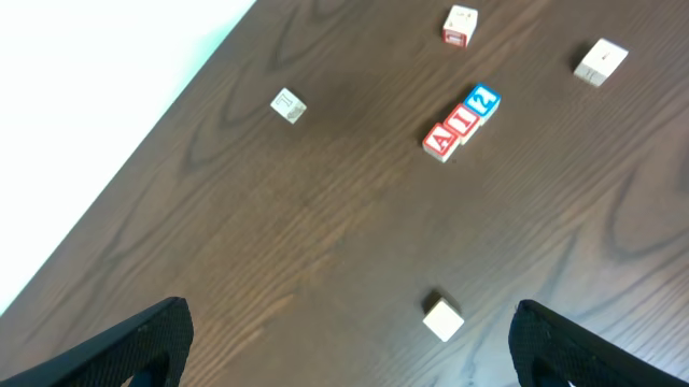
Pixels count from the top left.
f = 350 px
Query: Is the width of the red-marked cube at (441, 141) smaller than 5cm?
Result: yes
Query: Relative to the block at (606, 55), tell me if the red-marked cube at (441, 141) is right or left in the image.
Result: left
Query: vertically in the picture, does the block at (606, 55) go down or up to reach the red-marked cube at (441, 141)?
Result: down
